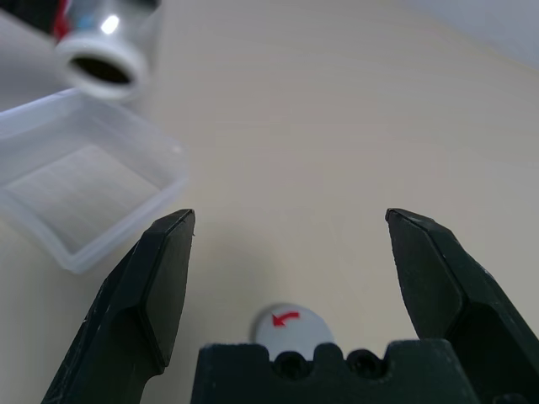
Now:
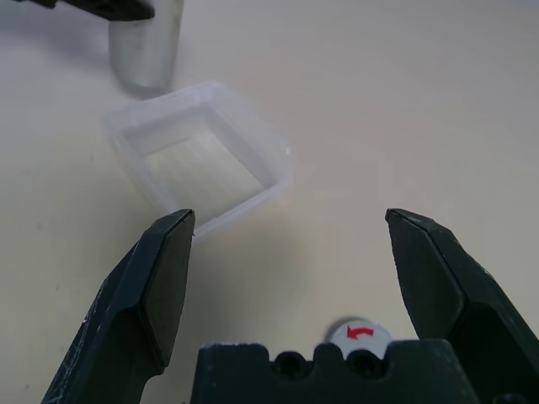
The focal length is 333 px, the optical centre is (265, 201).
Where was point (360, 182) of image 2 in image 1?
[259, 165]
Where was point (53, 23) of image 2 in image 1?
out of view
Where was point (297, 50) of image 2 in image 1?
[175, 47]
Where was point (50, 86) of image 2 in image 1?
out of view
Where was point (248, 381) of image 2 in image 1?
on the gripper
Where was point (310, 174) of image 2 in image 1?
[207, 167]
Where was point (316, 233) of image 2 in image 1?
[222, 224]
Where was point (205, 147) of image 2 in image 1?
[85, 159]
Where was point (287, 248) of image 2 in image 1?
[194, 246]
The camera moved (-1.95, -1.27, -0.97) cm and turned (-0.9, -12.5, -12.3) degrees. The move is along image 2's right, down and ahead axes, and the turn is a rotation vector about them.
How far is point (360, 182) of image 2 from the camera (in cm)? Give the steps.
Same point in image 1: (259, 165)
Lens distortion: small
Without the rotation = (259, 165) rotated by (0.9, 12.5, 12.3) degrees = (341, 166)
Parallax in x = 341 - 360 = -19 px
Pixels from centre = 341 - 265 = 76 px
Depth = (focal length * move right - pixels from centre * move ahead) / parallax = (333 * (-1.95) - 76 * (-0.97)) / (-19) = (-649.35 - (-73.72)) / (-19) = -575.63 / (-19) = 30.3 cm
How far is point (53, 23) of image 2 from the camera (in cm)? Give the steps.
Same point in image 1: out of view, so can't triangulate
Depth by eye ~ 35.6 cm
